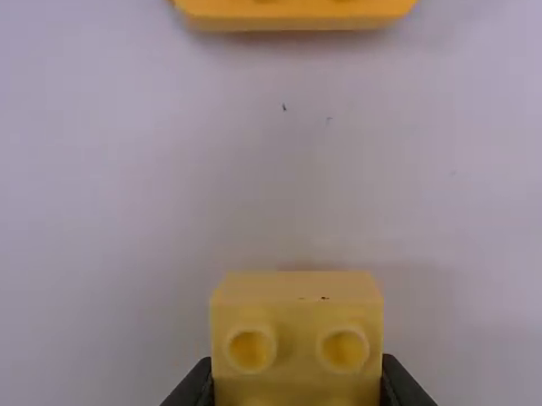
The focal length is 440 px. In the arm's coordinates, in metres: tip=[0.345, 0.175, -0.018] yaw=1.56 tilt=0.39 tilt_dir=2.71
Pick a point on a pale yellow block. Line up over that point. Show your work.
Pale yellow block: pixel (297, 396)
Spot straight below the gripper: (299, 381)
Offset right in the image: about -0.002 m
Offset up in the image: about 0.004 m
Image right, in the arm's axes = (cos(yaw), sin(yaw)) = (cos(1.56), sin(1.56)) = (0.011, 1.000)
Image up, in the arm's axes = (-sin(yaw), cos(yaw)) = (-1.000, 0.011)
Move = offset right * image right + offset up * image up = -0.002 * (0.011, 1.000) + 0.004 * (-1.000, 0.011) = (-0.004, -0.002) m
Goal = tip + move = (0.345, 0.175) + (-0.004, -0.002) = (0.341, 0.173) m
Length of the move = sqrt((-0.004)^2 + (-0.002)^2) = 0.004 m
Already lined up (within 0.02 m)? 0.004 < 0.02, so yes
